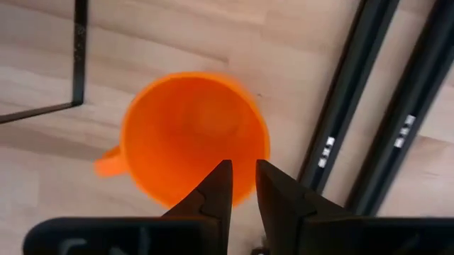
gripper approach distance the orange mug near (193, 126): 111 millimetres
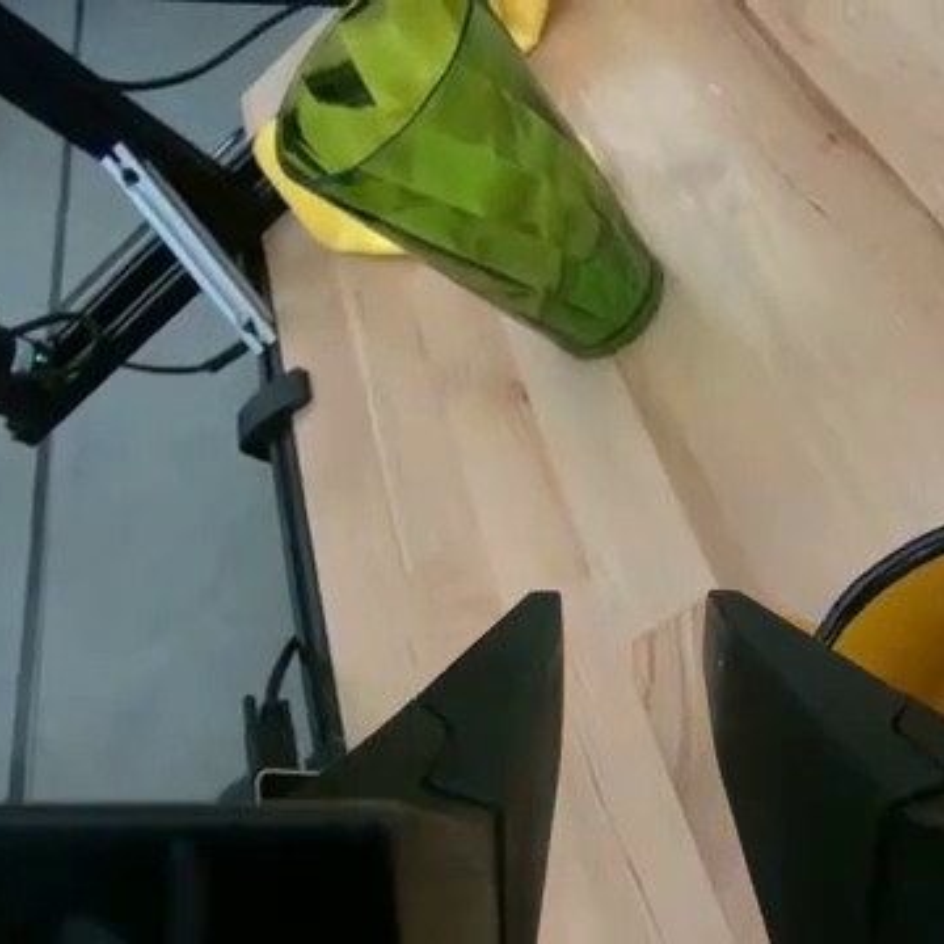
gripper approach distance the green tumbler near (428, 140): 196 millimetres
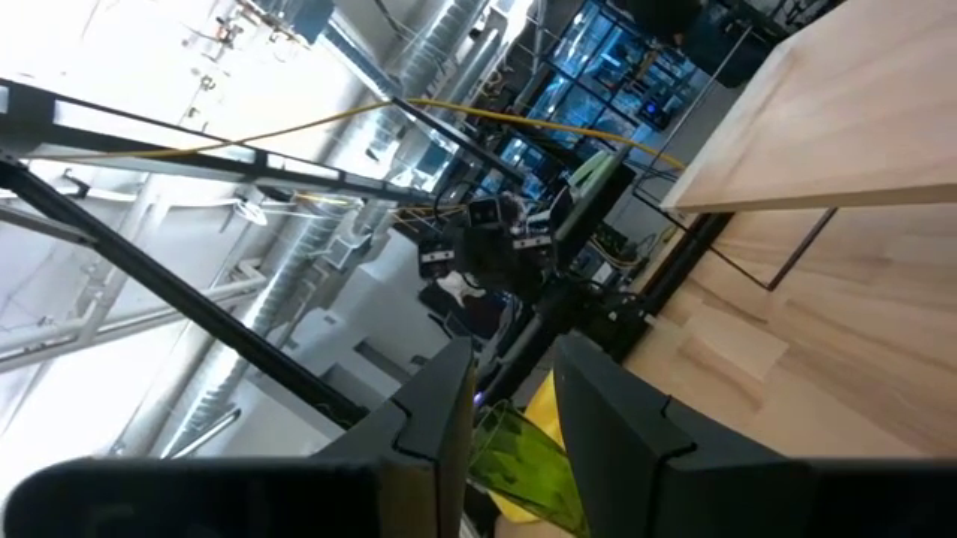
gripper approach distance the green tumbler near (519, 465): 294 millimetres
